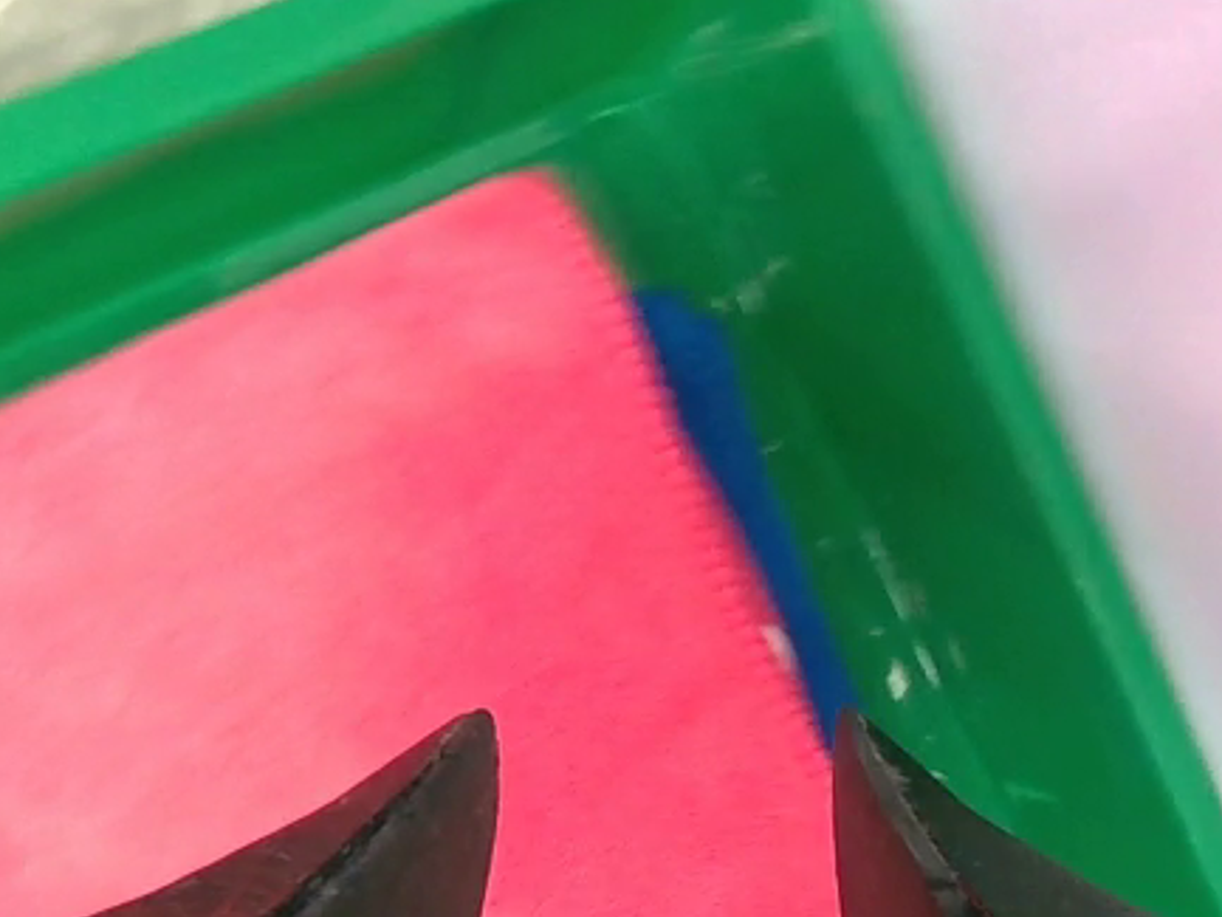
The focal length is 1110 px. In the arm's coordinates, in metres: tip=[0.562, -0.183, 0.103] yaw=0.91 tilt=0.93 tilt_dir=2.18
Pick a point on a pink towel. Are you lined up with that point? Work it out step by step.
Pink towel: at (142, 610)
Where the gripper would land if lowered straight down: (568, 710)
Gap right in the image: about -0.068 m
Gap up in the image: about 0.017 m
Image right, in the arm's axes = (cos(yaw), sin(yaw)) = (cos(0.91), sin(0.91)) = (0.614, 0.790)
Image up, in the arm's axes = (-sin(yaw), cos(yaw)) = (-0.790, 0.614)
Move = gap right * image right + gap up * image up = -0.068 * (0.614, 0.790) + 0.017 * (-0.790, 0.614) = (-0.055, -0.043) m
Goal = tip + move = (0.562, -0.183) + (-0.055, -0.043) = (0.507, -0.226) m
Length of the move = sqrt((-0.055)^2 + (-0.043)^2) = 0.070 m
Lined up (within 0.02 m)? 0.070 >= 0.02, so no
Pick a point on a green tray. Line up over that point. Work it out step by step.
Green tray: at (712, 88)
Where the gripper would land if lowered straight down: (568, 710)
Gap right in the image: about 0.030 m
Gap up in the image: about 0.117 m
Image right, in the arm's axes = (cos(yaw), sin(yaw)) = (cos(0.91), sin(0.91)) = (0.614, 0.790)
Image up, in the arm's axes = (-sin(yaw), cos(yaw)) = (-0.790, 0.614)
Move = gap right * image right + gap up * image up = 0.030 * (0.614, 0.790) + 0.117 * (-0.790, 0.614) = (-0.074, 0.096) m
Goal = tip + move = (0.562, -0.183) + (-0.074, 0.096) = (0.488, -0.087) m
Length of the move = sqrt((-0.074)^2 + 0.096^2) = 0.121 m
Lined up to begin with (within 0.02 m)? 0.121 >= 0.02, so no
